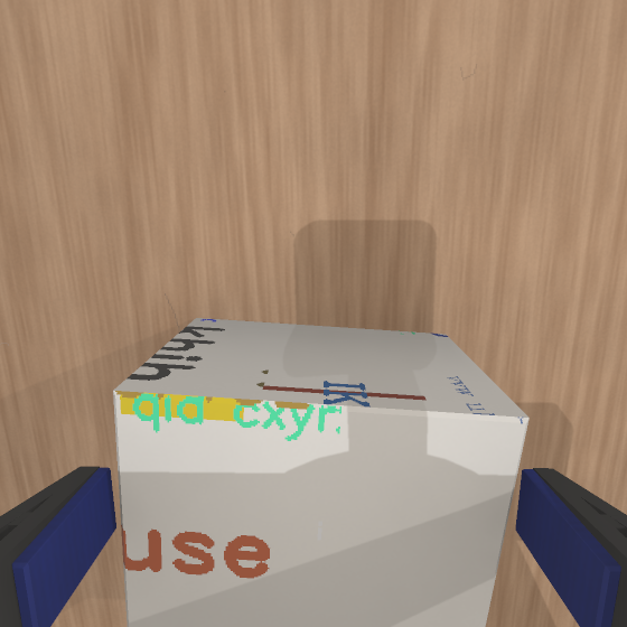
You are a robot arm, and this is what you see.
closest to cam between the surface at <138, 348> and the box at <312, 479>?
The box at <312, 479> sits closer.
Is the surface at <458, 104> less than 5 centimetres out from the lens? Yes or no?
no
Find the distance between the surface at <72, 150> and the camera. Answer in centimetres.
12.0 centimetres.
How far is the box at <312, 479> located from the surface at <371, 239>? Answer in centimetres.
~7.2 centimetres
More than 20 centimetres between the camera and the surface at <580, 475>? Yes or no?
no
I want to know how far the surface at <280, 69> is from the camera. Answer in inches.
I'd say 4.5 inches.
